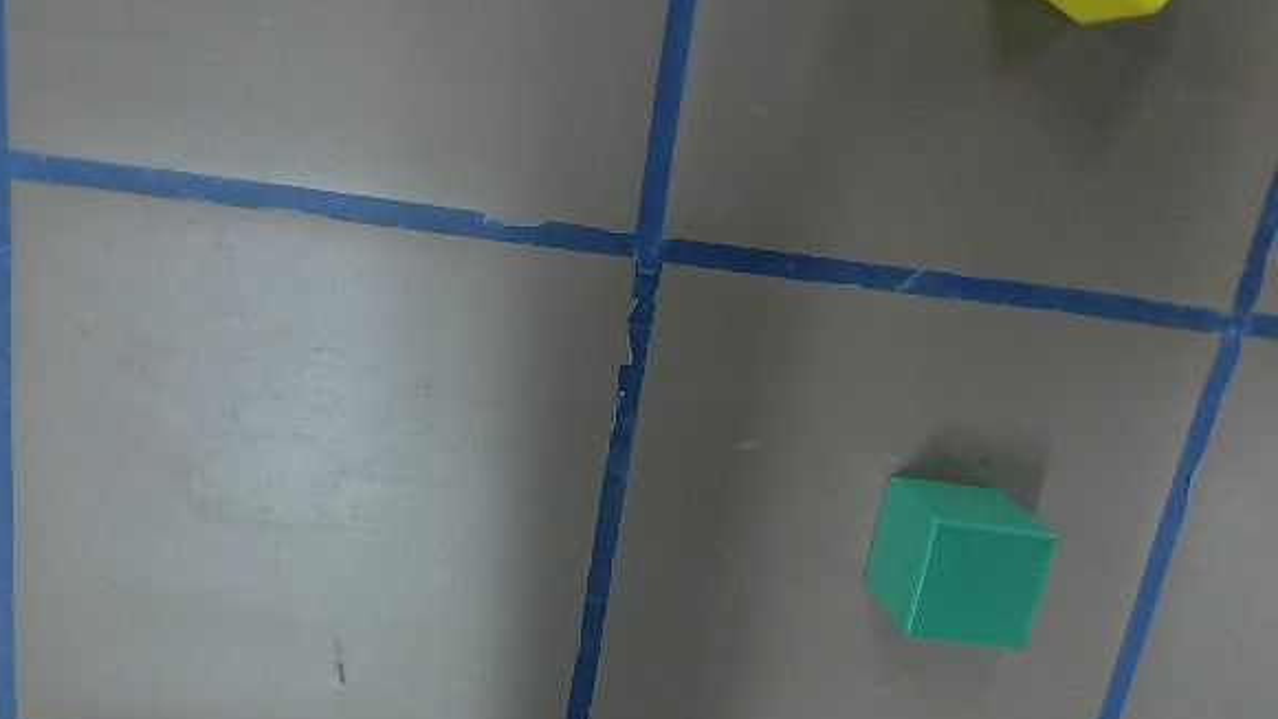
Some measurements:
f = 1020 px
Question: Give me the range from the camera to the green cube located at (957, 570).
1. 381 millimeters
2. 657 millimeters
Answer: 1. 381 millimeters

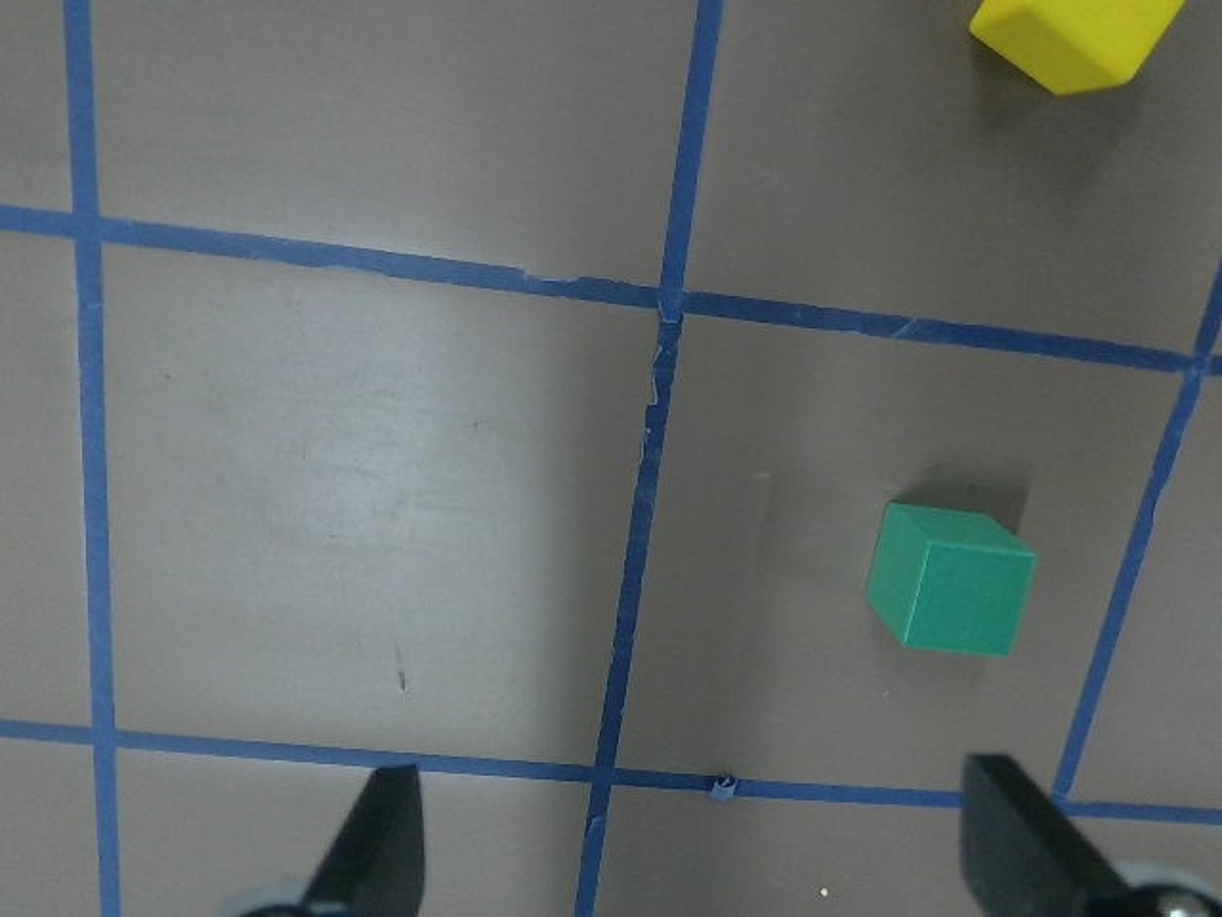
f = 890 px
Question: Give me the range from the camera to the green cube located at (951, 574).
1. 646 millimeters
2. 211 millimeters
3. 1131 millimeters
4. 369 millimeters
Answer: 4. 369 millimeters

